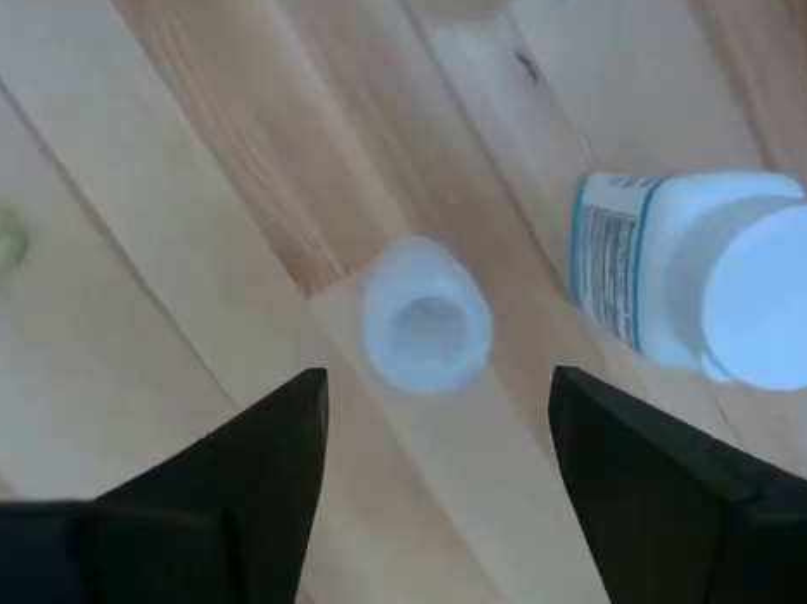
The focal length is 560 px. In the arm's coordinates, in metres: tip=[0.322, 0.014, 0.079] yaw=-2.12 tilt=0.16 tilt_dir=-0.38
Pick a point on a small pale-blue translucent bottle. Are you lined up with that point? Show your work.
Small pale-blue translucent bottle: pixel (424, 320)
Spot straight below the gripper: (438, 352)
Gap right in the picture: about -0.003 m
Gap up in the picture: about 0.007 m
Picture right, in the arm's axes = (cos(yaw), sin(yaw)) = (cos(-2.12), sin(-2.12)) = (-0.522, -0.853)
Picture up, in the arm's axes = (-sin(yaw), cos(yaw)) = (0.853, -0.522)
Move = gap right * picture right + gap up * picture up = -0.003 * (-0.522, -0.853) + 0.007 * (0.853, -0.522) = (0.008, -0.001) m
Target = tip + move = (0.322, 0.014) + (0.008, -0.001) = (0.330, 0.013) m
Distance to move = sqrt(0.008^2 + (-0.001)^2) = 0.008 m
Lined up (within 0.02 m)? 0.008 < 0.02, so yes
